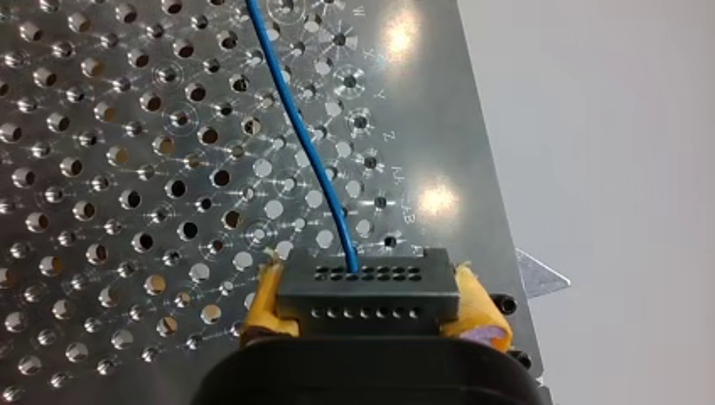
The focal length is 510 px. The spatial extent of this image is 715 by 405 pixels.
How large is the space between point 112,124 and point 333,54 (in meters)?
0.105

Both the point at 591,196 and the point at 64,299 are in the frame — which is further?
the point at 591,196

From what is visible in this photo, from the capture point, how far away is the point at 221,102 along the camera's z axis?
23.3 centimetres

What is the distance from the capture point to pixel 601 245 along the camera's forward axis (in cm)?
28.4

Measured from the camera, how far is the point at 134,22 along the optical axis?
22.7 centimetres

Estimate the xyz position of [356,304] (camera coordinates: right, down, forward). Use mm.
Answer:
(-1, 19, 112)

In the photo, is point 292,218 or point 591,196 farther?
point 591,196

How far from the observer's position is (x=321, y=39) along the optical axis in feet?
0.787

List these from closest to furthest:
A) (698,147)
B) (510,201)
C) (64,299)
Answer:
(64,299), (510,201), (698,147)

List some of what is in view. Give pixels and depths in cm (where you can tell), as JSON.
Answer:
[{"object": "connector", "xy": [368, 292]}, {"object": "cable", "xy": [309, 152]}, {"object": "tabletop", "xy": [100, 169], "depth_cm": 22.6}]

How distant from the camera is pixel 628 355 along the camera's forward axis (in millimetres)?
291

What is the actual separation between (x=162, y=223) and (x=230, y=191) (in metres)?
0.033

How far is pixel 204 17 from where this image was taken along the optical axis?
0.231 meters

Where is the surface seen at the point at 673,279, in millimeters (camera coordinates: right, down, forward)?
(182, 36, 295)

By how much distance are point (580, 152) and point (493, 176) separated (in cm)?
6.1

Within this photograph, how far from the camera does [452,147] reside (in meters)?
0.252

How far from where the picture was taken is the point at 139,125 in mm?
228

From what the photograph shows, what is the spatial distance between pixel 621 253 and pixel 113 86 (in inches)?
10.80
